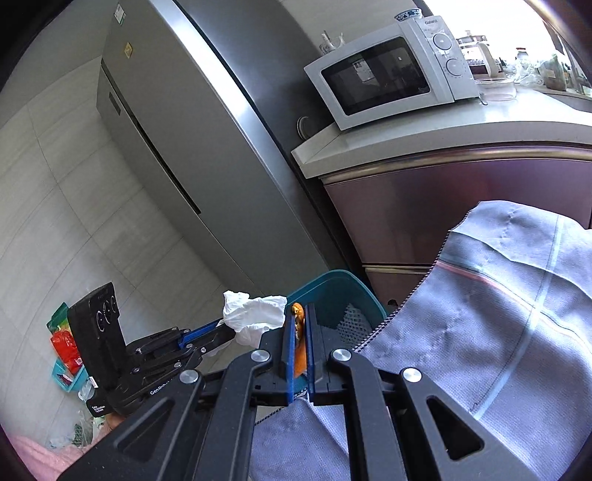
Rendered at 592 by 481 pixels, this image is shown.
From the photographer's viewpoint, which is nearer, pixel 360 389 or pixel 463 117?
pixel 360 389

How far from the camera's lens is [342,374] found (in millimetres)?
70

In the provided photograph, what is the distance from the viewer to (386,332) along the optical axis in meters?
0.204

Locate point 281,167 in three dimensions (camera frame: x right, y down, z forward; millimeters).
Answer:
(-41, -223, 544)

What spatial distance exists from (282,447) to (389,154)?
51.2cm

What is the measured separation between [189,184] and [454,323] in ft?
2.813

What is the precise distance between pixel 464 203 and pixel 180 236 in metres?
1.366

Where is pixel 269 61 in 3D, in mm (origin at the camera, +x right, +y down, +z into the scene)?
(-87, -593, 501)

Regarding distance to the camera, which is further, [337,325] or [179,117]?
[179,117]

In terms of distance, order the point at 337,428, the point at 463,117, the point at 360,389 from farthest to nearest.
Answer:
the point at 463,117 > the point at 337,428 > the point at 360,389

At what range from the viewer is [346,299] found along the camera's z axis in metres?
0.423

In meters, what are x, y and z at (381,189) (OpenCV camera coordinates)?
(0.196, -0.155, 0.493)

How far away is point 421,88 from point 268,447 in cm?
73.7

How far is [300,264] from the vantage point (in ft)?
2.437

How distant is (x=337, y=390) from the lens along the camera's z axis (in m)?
0.063

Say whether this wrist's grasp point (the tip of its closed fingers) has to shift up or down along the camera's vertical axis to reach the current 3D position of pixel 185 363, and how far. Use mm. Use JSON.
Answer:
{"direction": "down", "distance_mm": 55}

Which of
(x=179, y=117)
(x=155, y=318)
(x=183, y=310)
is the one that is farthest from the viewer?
(x=183, y=310)

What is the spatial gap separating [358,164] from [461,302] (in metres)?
0.400

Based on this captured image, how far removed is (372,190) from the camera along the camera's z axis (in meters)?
0.508

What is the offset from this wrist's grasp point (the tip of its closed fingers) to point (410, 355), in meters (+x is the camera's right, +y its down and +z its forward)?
(0.098, 0.051, 0.040)

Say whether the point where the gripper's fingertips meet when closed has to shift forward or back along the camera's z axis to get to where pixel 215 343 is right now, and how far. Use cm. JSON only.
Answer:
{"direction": "forward", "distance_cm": 6.9}

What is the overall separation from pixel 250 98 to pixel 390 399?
2.041 feet

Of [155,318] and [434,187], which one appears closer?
[434,187]

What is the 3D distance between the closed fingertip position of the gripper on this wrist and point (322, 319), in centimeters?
33.2

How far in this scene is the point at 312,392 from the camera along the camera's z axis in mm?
63

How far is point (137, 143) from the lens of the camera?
0.732m

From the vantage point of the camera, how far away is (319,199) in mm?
628
